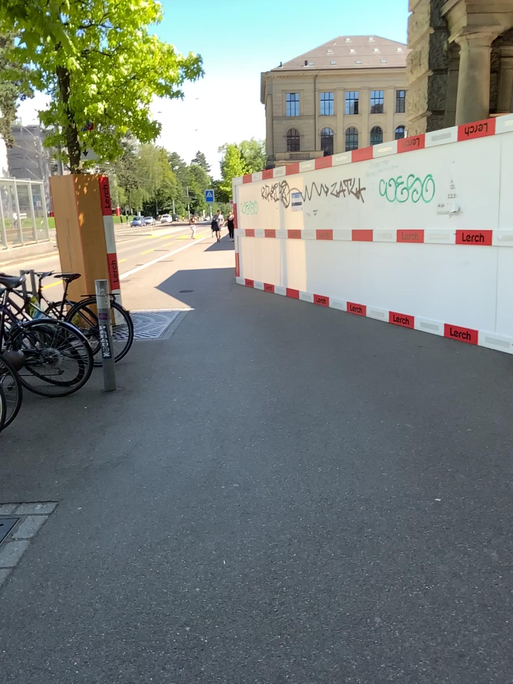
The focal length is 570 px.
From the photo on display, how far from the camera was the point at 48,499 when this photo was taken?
3045mm

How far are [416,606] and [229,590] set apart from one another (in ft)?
2.31

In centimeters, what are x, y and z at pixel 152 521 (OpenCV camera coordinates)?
(-51, 88, 277)

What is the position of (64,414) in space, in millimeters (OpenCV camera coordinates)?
(-1454, 557, 4285)

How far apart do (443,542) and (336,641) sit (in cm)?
76

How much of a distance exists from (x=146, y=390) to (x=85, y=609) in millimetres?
2681

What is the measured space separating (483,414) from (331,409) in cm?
104

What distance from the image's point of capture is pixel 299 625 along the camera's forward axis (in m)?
2.02

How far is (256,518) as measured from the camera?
8.96ft

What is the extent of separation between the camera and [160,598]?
2207mm

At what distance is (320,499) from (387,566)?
0.61 metres

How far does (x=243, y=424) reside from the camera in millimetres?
3932

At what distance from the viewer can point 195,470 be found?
3289 mm

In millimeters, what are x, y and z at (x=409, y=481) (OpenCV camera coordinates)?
(800, 745, 3014)

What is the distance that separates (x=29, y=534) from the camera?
8.93 ft

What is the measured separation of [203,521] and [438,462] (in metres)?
1.37

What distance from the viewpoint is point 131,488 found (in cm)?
311

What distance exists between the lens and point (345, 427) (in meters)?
3.79
